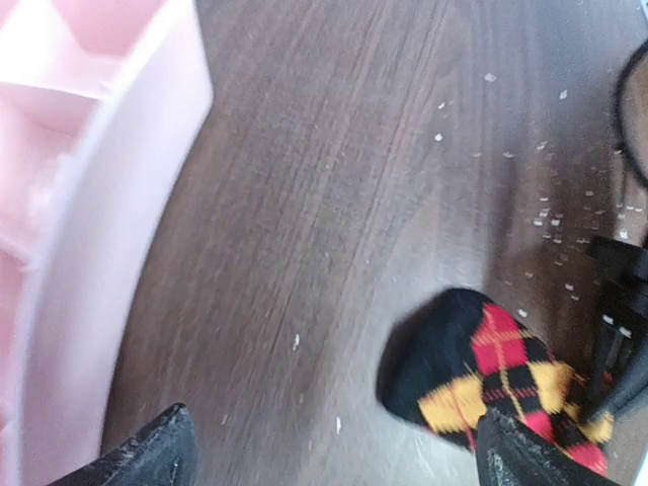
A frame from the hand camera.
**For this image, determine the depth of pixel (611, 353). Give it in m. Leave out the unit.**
0.141

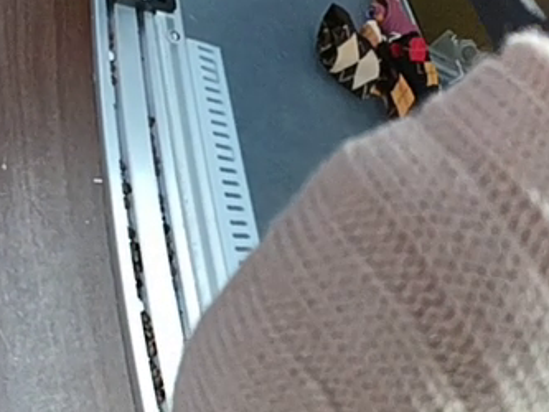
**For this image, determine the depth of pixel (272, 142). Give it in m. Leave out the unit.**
0.508

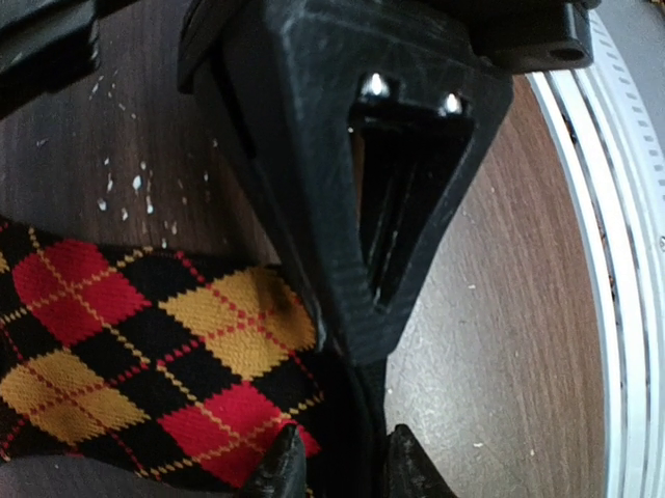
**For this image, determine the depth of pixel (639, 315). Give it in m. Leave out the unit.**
0.150

